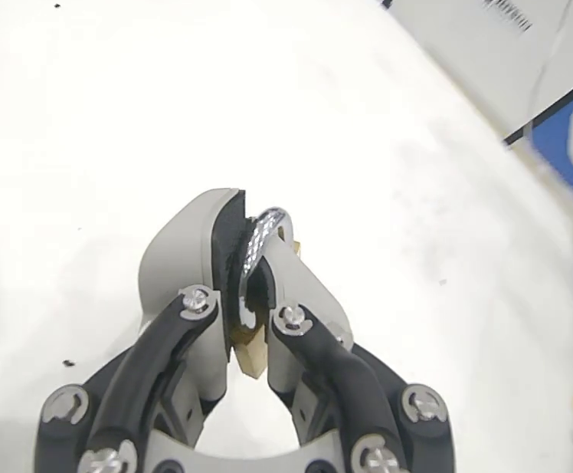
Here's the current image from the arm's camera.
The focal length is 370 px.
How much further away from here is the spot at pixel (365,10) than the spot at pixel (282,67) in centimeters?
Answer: approximately 23.0 centimetres
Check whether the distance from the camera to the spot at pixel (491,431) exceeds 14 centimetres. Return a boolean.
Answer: true
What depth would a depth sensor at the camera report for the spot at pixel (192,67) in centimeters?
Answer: approximately 25.9 centimetres
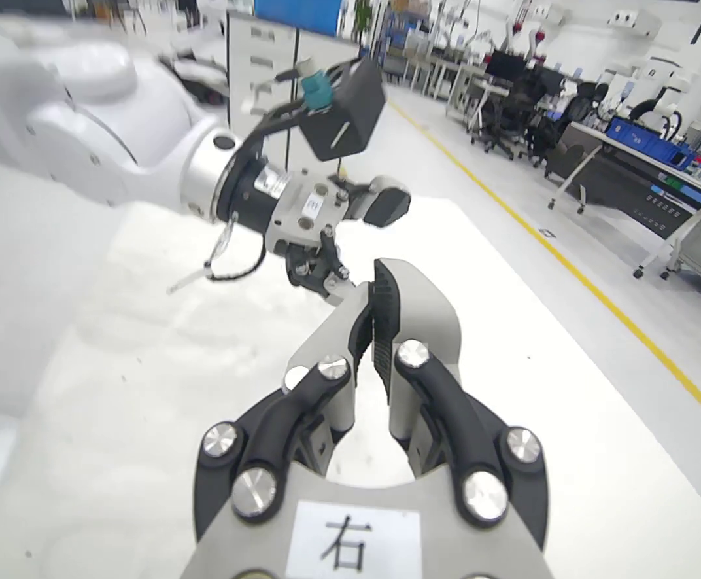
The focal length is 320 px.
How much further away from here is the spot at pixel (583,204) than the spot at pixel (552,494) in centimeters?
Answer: approximately 274.4 centimetres
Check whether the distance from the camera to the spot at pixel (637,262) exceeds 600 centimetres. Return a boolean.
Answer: false
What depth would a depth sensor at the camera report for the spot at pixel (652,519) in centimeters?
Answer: approximately 25.1 centimetres
